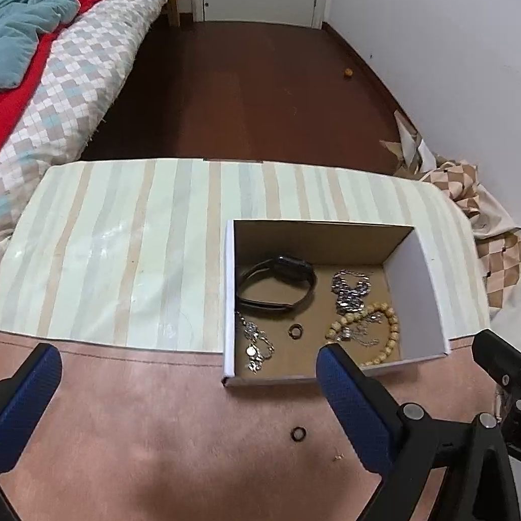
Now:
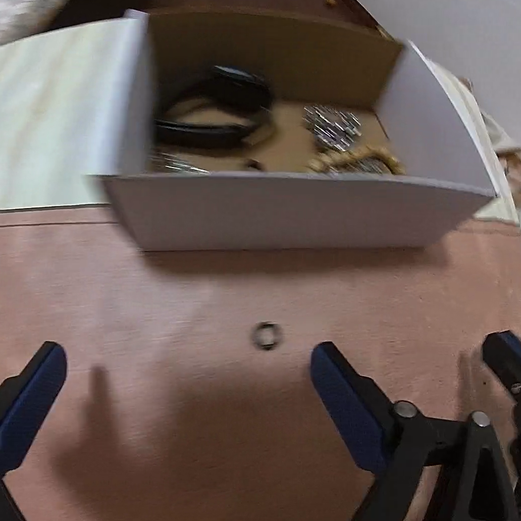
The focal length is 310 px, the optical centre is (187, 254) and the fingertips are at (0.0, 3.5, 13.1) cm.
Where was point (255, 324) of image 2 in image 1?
[292, 428]
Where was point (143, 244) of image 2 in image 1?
[229, 384]
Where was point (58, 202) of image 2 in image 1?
[163, 348]
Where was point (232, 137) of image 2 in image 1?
[286, 310]
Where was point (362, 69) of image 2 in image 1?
[377, 246]
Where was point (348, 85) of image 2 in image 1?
[365, 254]
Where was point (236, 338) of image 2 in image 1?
[280, 436]
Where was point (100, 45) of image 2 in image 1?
[176, 193]
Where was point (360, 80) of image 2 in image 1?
[374, 250]
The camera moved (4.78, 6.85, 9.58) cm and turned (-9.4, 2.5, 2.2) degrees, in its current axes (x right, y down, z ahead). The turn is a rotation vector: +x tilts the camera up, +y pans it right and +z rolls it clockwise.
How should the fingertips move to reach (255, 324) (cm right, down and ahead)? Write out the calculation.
In image 1: (292, 428)
Lens distortion: too large to triangulate
Estimated depth ~ 14.3 cm
Right of the camera ~ 3.3 cm
Down from the camera ~ 3.4 cm
From the fingertips = (right, down, depth) - fingertips = (3.3, 3.4, 14.3) - (0.0, 3.5, 13.1) = (3.3, -0.1, 1.2) cm
Would the fingertips close on that exact spot? maybe
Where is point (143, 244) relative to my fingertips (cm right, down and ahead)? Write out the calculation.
In image 1: (229, 384)
Lens distortion: too large to triangulate
Estimated depth ~ 14.9 cm
Right of the camera = (x - centre x) * depth / focal length = (143 - 187) * 14.9 / 310 = -2.1 cm
Down from the camera = (y - centre y) * depth / focal length = (244 - 254) * 14.9 / 310 = -0.5 cm
From the fingertips = (right, down, depth) - fingertips = (-2.1, -0.5, 14.9) - (0.0, 3.5, 13.1) = (-2.1, -4.0, 1.8) cm
Would the fingertips close on that exact spot? no
